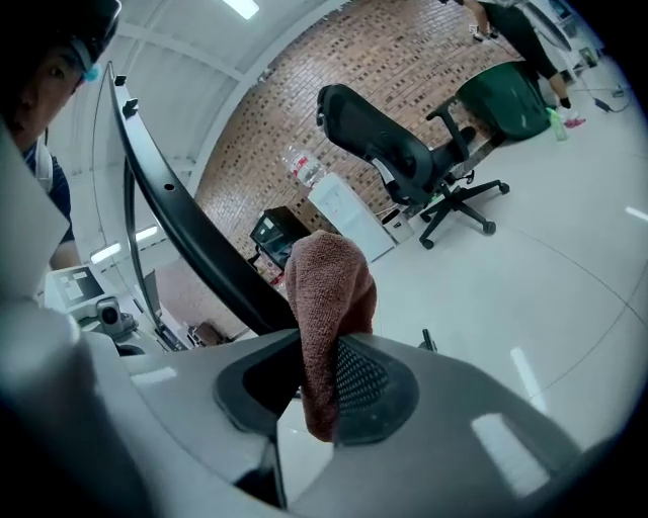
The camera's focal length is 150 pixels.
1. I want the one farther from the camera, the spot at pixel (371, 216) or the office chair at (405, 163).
spot at pixel (371, 216)
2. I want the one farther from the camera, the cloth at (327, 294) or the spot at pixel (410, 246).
spot at pixel (410, 246)
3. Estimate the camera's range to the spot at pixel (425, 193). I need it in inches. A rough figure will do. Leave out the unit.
24
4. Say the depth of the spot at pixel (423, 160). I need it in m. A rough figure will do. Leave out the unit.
0.52
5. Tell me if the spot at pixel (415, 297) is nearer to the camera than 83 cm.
yes
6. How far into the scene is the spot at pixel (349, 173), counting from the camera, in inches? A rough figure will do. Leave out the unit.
55
